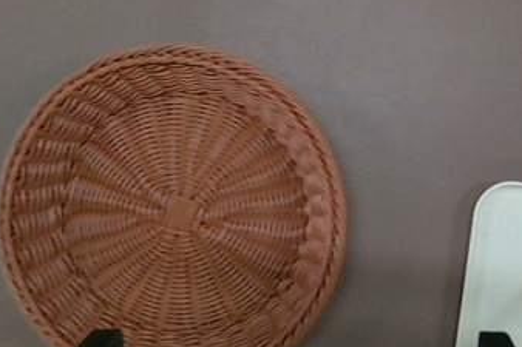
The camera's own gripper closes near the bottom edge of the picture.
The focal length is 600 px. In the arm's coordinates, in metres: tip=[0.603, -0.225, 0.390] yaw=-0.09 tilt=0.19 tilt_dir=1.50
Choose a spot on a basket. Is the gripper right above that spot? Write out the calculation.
Basket: at (172, 210)
Where the gripper would land: (335, 223)
Offset right in the image ≈ -0.148 m
Offset up in the image ≈ 0.008 m
Image right, in the arm's axes = (cos(yaw), sin(yaw)) = (cos(-0.09), sin(-0.09)) = (0.996, -0.090)
Image up, in the arm's axes = (-sin(yaw), cos(yaw)) = (0.090, 0.996)
Move = offset right * image right + offset up * image up = -0.148 * (0.996, -0.090) + 0.008 * (0.090, 0.996) = (-0.147, 0.021) m
Goal = tip + move = (0.603, -0.225) + (-0.147, 0.021) = (0.456, -0.204) m
Length of the move = sqrt((-0.147)^2 + 0.021^2) = 0.148 m
Lined up (within 0.02 m)? 0.148 >= 0.02, so no
